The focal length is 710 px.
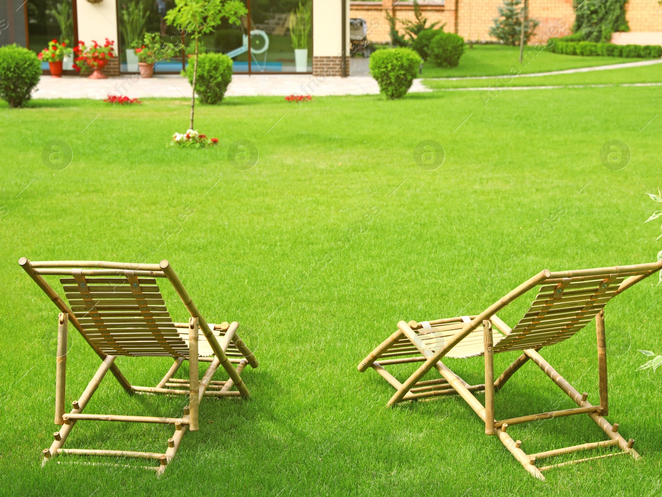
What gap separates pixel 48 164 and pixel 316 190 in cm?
451

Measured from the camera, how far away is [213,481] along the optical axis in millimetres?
3448

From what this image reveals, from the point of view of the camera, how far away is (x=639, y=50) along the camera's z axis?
3302cm

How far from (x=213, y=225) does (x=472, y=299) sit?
3462 millimetres

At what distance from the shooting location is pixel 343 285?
6.34m

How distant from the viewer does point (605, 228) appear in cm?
823

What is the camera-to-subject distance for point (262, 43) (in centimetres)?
2668

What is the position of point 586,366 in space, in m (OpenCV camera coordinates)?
(1.77, 0.82, 4.88)

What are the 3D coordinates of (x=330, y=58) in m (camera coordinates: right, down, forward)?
(-0.02, -6.77, 25.31)

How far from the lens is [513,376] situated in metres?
4.74

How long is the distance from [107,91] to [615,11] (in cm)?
2890

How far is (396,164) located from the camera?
38.4ft

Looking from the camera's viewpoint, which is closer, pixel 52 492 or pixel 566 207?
pixel 52 492

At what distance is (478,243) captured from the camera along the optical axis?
7598mm

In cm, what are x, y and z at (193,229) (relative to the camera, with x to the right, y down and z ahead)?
(-157, -22, 809)

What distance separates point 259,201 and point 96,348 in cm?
548

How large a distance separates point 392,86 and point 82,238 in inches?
506

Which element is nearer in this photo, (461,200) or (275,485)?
(275,485)

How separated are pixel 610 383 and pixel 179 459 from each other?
278 cm

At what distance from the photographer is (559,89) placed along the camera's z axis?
21183mm

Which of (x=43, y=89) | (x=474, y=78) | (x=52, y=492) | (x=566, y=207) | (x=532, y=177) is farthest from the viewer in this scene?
(x=474, y=78)

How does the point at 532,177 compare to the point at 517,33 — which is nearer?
the point at 532,177

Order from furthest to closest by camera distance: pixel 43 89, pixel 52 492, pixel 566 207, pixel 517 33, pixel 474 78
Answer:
pixel 517 33 > pixel 474 78 > pixel 43 89 > pixel 566 207 > pixel 52 492
